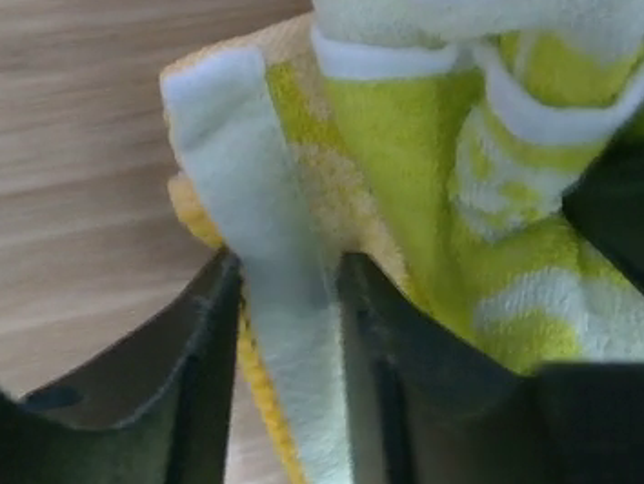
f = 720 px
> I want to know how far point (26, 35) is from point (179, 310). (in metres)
0.060
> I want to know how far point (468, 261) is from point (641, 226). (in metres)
0.031
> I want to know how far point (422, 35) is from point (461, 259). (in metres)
0.041
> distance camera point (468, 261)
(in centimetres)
13.0
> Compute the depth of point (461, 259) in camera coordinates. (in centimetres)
13.0
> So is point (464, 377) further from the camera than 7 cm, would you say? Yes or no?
yes
